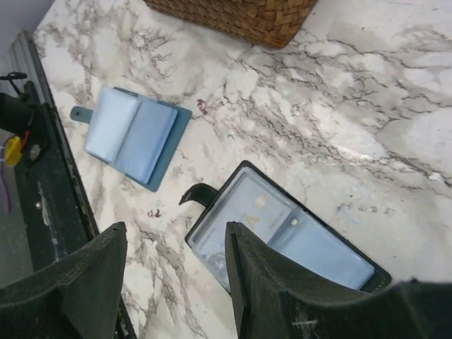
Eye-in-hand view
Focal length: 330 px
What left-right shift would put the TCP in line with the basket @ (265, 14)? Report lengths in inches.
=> Roughly 2.9 in to the right.
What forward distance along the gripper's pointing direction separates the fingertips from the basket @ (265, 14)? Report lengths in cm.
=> Approx. 21.7 cm.
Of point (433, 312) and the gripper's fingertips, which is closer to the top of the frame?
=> The gripper's fingertips are nearer the top of the frame than point (433, 312).
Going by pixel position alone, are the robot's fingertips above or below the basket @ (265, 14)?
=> In the image, the robot's fingertips are below the basket @ (265, 14).
